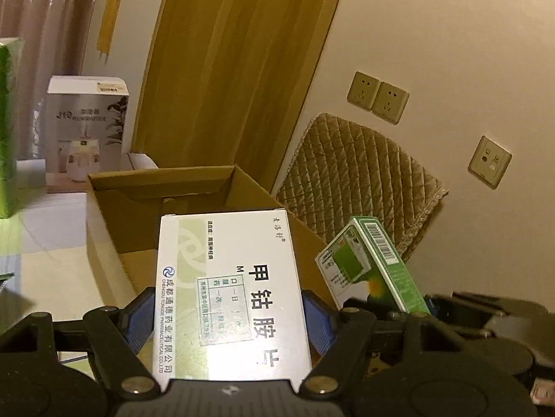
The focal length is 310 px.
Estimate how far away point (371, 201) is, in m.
0.694
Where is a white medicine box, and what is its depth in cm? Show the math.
Position in the image: (232, 287)
Edges: (156, 299), (301, 299)
Apparent size = 301 - 156 = 145 px
Real size ≈ 6.6 cm
Distance = focal length * real size / apparent size = 310 * 6.6 / 145 = 14.1 cm
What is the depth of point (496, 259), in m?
0.506
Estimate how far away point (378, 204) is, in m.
0.680
